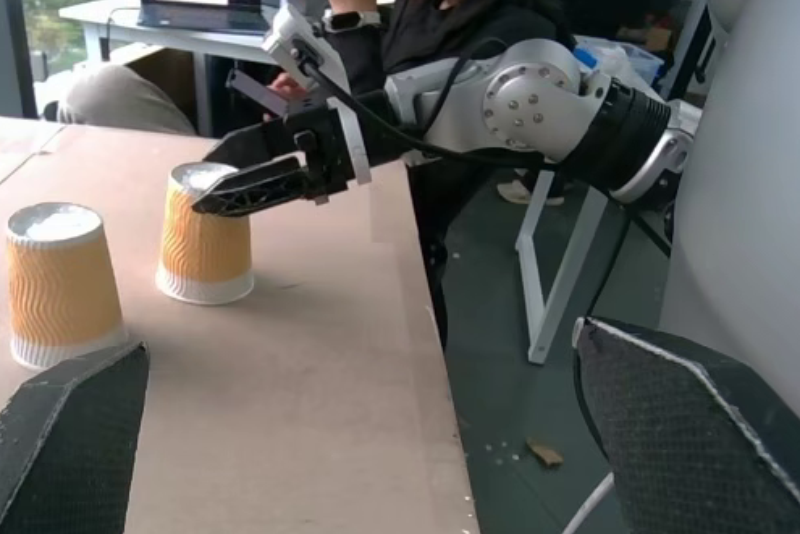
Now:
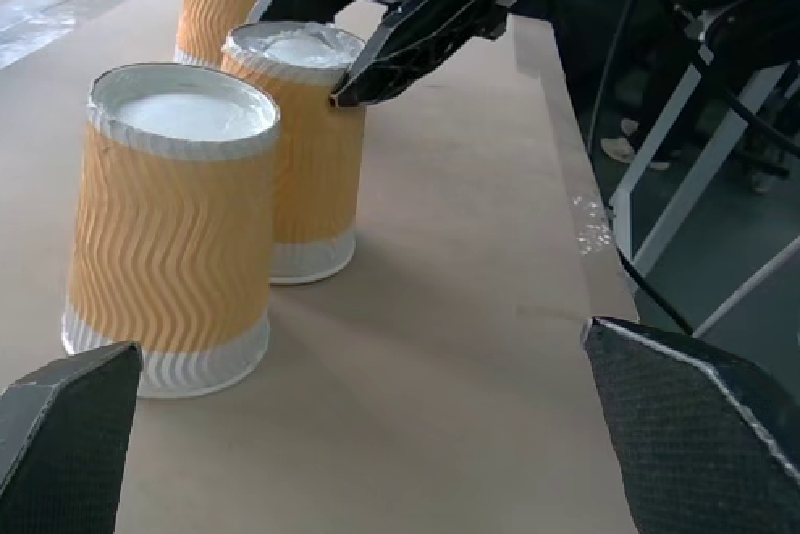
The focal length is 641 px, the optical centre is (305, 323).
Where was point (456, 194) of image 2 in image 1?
[309, 440]
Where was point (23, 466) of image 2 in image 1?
on the gripper
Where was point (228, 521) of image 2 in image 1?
out of view
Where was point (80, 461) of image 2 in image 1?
on the gripper
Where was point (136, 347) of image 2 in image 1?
on the gripper
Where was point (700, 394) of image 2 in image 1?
on the gripper
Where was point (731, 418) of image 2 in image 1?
on the gripper
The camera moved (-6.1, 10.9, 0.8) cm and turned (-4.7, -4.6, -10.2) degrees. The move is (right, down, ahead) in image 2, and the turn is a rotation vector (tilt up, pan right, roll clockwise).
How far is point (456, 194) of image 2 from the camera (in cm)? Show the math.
Same point in image 1: (309, 440)
Lens distortion: small
With the camera's turn undone = (309, 440) rotated by (4.7, 4.6, 10.2) degrees = (344, 390)
Disparity in y = 390 − 194 = 196 px
Pixels from centre = 390 − 323 = 67 px
Depth = (focal length × move down − pixels from centre × move ahead) / disparity = (641 × 10.9 − 67 × 0.8) / 196 = (6986.9 − 53.6) / 196 = 6933.3 / 196 = 35.4 cm
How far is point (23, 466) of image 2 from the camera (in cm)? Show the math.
Same point in image 1: it moves with the camera, so can't triangulate
Estimated depth ≈ 6.4 cm
